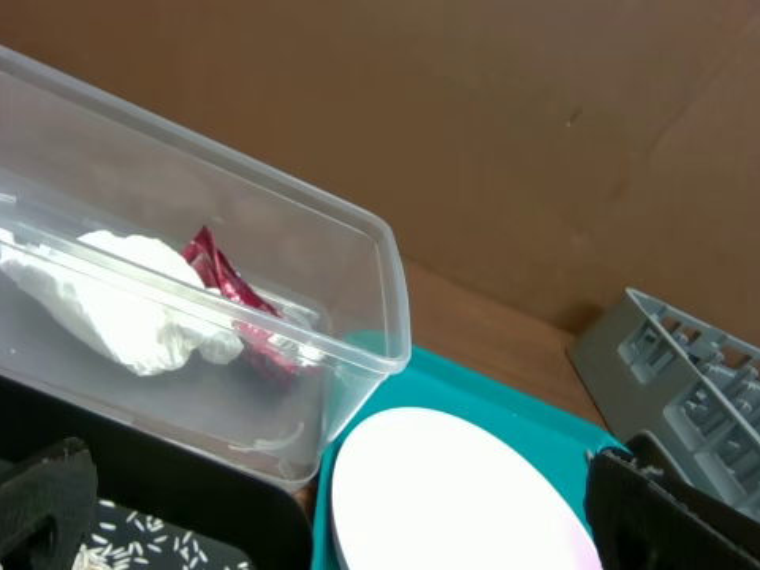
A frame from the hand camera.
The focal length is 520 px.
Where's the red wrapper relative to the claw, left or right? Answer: left
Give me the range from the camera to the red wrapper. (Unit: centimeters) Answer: 25.0 cm
